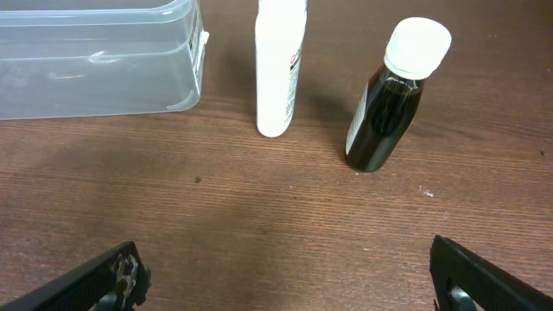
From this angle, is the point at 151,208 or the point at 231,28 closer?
the point at 151,208

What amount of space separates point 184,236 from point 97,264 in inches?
5.05

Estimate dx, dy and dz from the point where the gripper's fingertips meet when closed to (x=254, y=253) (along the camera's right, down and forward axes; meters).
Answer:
(-0.013, 0.033, 0.098)

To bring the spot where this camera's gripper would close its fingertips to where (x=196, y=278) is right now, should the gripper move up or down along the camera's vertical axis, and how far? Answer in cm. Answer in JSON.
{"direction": "down", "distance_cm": 4.6}

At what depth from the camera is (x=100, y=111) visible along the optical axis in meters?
0.255

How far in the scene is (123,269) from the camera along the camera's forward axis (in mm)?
81

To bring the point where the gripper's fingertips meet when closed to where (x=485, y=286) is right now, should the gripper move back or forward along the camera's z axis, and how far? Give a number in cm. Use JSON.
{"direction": "back", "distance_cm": 3.1}

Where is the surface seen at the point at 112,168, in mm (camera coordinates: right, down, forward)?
(-132, 11, 228)

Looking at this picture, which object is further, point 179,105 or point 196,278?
point 179,105

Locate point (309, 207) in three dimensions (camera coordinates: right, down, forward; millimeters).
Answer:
(27, 40, 213)

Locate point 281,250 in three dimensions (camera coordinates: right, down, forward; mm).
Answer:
(5, 66, 195)

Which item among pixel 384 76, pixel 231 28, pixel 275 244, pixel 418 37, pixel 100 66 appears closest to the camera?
pixel 418 37

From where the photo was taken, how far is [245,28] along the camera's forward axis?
13.50 inches

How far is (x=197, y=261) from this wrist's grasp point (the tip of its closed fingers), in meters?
0.113

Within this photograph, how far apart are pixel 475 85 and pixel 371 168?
17.7 centimetres

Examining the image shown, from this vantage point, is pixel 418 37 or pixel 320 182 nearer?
pixel 418 37

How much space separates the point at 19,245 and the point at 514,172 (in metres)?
0.385

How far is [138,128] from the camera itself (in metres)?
0.251

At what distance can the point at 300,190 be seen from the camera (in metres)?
0.221

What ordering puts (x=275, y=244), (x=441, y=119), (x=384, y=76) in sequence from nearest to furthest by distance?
1. (x=384, y=76)
2. (x=275, y=244)
3. (x=441, y=119)

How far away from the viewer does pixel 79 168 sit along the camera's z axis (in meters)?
0.226

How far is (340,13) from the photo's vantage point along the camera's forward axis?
370 mm

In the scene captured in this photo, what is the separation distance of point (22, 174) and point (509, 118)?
43.7 centimetres

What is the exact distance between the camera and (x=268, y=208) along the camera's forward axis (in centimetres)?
21.1

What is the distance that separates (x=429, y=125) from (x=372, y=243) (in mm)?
135

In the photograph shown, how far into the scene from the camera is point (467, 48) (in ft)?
1.098

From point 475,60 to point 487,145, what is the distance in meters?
0.129
